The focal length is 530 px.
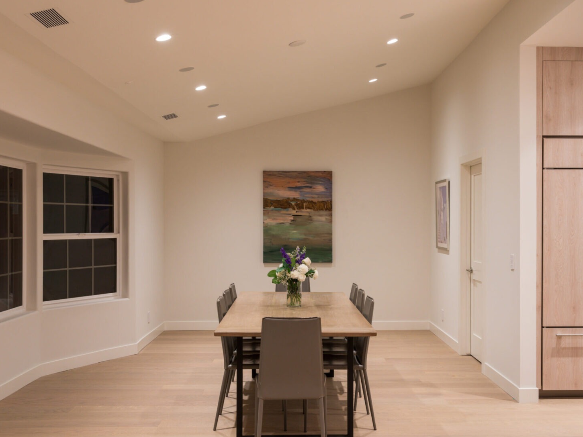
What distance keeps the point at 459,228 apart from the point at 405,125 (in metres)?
2.05

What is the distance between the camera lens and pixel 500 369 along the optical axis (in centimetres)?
458

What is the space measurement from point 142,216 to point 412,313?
12.6ft

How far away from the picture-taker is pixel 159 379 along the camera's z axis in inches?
195

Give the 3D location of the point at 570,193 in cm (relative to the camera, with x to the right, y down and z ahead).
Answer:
(225, -20, 417)

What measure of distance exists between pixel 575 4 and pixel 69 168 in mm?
4731

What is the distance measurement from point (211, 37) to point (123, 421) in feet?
9.32

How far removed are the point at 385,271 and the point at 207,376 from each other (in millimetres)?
3199

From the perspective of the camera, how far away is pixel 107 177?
596 cm

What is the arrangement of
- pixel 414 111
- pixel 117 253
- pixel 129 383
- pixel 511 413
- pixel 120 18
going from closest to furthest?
pixel 120 18
pixel 511 413
pixel 129 383
pixel 117 253
pixel 414 111

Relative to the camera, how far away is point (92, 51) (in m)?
3.58

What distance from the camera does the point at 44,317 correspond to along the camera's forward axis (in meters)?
5.14

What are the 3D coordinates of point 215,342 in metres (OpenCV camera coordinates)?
(-0.93, 1.53, 6.55)

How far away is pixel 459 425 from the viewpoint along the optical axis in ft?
12.1

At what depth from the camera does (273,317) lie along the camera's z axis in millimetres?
3415

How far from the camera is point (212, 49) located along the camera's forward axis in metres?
3.97

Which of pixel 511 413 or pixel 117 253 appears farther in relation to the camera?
pixel 117 253

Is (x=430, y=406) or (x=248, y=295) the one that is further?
(x=248, y=295)

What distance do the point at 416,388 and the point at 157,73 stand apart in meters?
3.45

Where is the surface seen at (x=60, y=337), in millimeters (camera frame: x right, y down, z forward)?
(-2273, 1177, 5265)

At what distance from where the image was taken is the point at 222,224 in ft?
24.1

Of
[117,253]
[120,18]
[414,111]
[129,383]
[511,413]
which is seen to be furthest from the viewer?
[414,111]

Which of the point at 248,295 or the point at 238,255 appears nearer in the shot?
the point at 248,295
